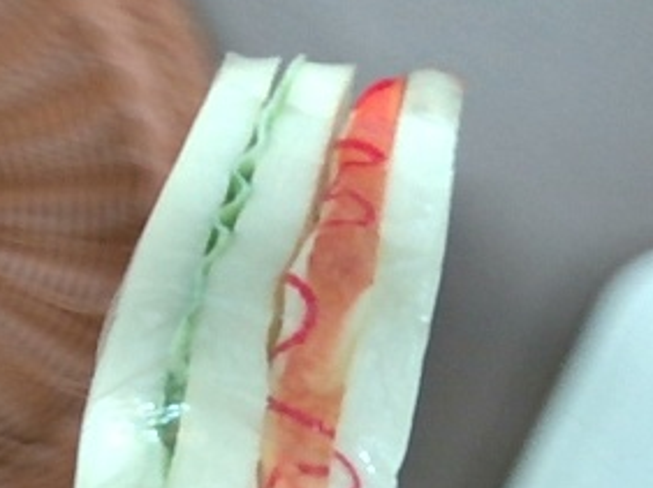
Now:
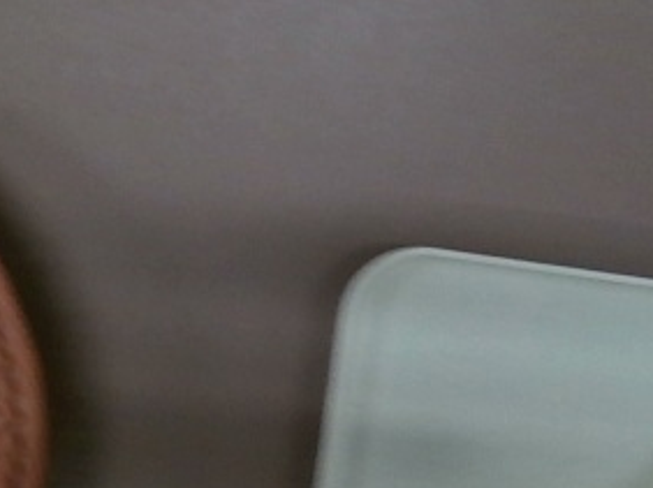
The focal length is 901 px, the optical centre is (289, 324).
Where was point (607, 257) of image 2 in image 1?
out of view
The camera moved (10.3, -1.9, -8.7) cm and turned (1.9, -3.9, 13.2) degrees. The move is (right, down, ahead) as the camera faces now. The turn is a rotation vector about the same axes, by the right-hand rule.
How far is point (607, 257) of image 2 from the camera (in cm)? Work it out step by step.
Same point in image 1: out of view, so can't triangulate
Depth by eye ≈ 38.1 cm
